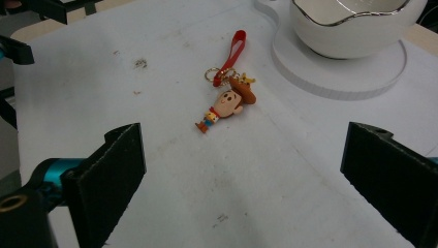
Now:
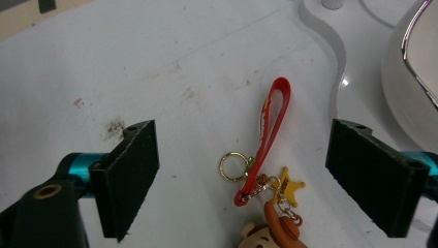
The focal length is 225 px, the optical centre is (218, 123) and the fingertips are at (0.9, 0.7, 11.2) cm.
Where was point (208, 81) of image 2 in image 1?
[198, 38]
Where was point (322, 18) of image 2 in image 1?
[266, 4]
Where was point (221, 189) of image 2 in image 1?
[206, 86]
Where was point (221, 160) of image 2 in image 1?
[206, 73]
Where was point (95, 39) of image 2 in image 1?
[126, 22]
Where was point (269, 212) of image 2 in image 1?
[231, 78]
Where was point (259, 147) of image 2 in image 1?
[227, 59]
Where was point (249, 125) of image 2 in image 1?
[223, 56]
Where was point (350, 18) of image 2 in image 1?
[283, 3]
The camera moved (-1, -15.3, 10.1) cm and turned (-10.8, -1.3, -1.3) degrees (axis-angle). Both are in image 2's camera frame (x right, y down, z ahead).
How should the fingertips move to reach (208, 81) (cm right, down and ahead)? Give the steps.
In image 1: (198, 38)
Lens distortion: small
With the camera's turn undone = (198, 38) rotated by (10.8, 1.3, 1.3) degrees = (204, -15)
Disparity in y = -15 - 81 = -96 px
Pixels from centre = -15 - 123 = -138 px
Depth = (focal length * move down - pixels from centre * move ahead) / disparity = (225 * (-15.3) - (-138) * 10.1) / (-96) = (-3442.5 - (-1393.8)) / (-96) = -2048.7 / (-96) = 21.3 cm
Right of the camera = (x - centre x) * depth / focal length = (208 - 218) * 21.3 / 225 = -0.9 cm
Down from the camera = (y - centre y) * depth / focal length = (81 - 123) * 21.3 / 225 = -4.0 cm
From the fingertips = (right, down, depth) - fingertips = (-0.9, -4.0, 21.3) - (0.9, 0.7, 11.2) = (-1.8, -4.7, 10.1) cm
Would the fingertips close on that exact spot? no
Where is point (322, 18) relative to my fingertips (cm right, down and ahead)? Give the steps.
In image 1: (266, 4)
Lens distortion: small
With the camera's turn undone = (266, 4) rotated by (10.8, 1.3, 1.3) degrees = (282, -57)
Disparity in y = -57 - 18 = -75 px
Pixels from centre = -57 - 123 = -180 px
Depth = (focal length * move down - pixels from centre * move ahead) / disparity = (225 * (-15.3) - (-180) * 10.1) / (-75) = (-3442.5 - (-1818)) / (-75) = -1624.5 / (-75) = 21.7 cm
Right of the camera: about 10.1 cm
Down from the camera: about -10.2 cm
From the fingertips = (right, down, depth) - fingertips = (10.1, -10.2, 21.7) - (0.9, 0.7, 11.2) = (9.2, -10.9, 10.5) cm
Would the fingertips close on that exact spot? no
